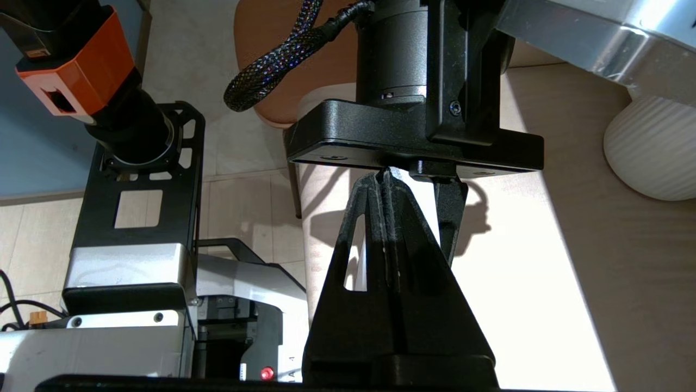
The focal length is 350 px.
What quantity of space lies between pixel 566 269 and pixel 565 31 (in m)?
0.252

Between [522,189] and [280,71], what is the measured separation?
248 mm

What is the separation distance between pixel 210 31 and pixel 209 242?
1.133 meters

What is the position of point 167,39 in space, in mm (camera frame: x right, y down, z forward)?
(-836, -710, 1572)

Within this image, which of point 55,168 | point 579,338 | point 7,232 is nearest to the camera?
point 579,338

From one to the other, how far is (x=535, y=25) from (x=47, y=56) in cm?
39.6

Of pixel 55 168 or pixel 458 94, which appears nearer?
pixel 458 94

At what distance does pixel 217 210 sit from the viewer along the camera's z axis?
1188 mm

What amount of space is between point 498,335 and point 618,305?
0.096 metres

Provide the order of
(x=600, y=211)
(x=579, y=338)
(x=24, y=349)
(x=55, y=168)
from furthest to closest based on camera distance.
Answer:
(x=55, y=168), (x=600, y=211), (x=579, y=338), (x=24, y=349)

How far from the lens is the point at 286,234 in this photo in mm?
1131

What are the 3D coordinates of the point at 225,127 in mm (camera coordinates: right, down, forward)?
(-483, -263, 1338)

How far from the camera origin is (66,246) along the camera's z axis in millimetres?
1177

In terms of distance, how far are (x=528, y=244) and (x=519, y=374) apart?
0.325ft

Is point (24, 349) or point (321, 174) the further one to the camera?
point (321, 174)

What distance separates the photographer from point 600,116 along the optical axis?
33.3 centimetres

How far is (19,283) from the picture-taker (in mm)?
1129

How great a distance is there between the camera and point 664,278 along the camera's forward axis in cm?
27.1

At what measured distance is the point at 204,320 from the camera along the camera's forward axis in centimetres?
82.4

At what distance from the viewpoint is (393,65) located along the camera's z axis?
0.446 ft

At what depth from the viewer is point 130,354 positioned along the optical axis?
0.325 m

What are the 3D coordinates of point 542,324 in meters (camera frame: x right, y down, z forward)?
(0.143, 0.096, 0.261)

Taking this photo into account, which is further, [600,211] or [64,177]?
[64,177]
